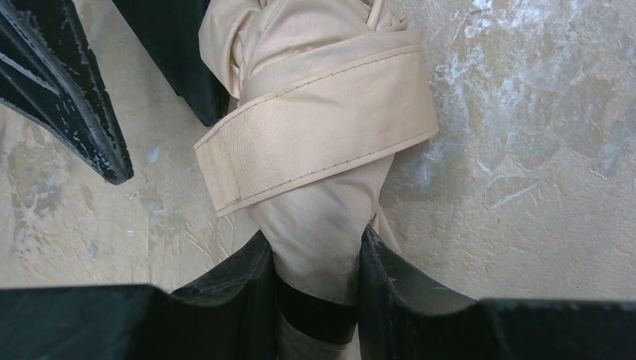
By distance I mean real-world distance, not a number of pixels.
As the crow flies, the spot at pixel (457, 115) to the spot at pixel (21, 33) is 14 cm.
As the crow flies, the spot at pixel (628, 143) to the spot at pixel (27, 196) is 30 cm.
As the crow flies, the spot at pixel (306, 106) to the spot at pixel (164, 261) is 13 cm.
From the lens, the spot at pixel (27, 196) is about 20 cm away.
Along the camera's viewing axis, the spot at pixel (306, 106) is 10 cm out.
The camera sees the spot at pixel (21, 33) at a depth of 8 cm.
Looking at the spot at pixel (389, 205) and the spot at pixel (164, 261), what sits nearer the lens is the spot at pixel (389, 205).
